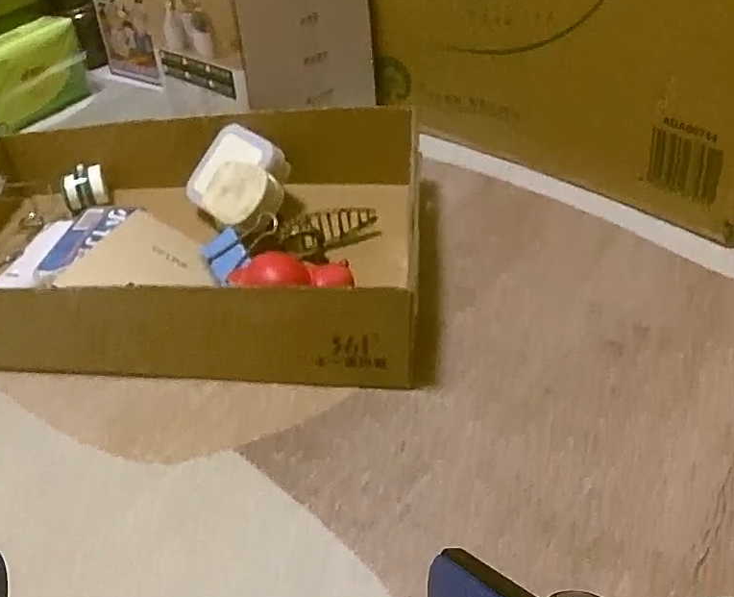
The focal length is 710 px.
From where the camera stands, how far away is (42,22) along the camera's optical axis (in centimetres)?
69.2

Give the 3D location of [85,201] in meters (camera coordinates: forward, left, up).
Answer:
(0.522, 0.214, 0.079)

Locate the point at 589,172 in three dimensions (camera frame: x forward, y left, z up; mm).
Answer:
(525, -171, 97)

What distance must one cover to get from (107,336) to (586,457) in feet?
0.848

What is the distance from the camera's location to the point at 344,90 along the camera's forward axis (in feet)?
1.914

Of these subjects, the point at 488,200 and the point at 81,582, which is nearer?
the point at 81,582

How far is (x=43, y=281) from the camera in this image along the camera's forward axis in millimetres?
426

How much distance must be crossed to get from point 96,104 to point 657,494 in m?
0.656

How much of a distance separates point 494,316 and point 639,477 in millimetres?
135

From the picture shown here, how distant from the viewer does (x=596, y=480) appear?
33.0cm

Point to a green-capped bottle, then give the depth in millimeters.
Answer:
(86, 188), 519 millimeters

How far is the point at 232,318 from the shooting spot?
0.355 metres

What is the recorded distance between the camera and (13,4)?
2.215ft

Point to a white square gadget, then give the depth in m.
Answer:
(235, 182), 0.452 m

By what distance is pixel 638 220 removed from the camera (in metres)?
0.503

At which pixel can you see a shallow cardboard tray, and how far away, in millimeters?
[144,335], 365 millimeters

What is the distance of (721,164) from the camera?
448mm

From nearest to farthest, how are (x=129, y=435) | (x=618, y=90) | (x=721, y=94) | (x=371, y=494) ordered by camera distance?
1. (x=371, y=494)
2. (x=129, y=435)
3. (x=721, y=94)
4. (x=618, y=90)

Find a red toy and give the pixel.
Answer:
[279,273]

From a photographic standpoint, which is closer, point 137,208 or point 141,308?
point 141,308

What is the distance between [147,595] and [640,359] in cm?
29.2
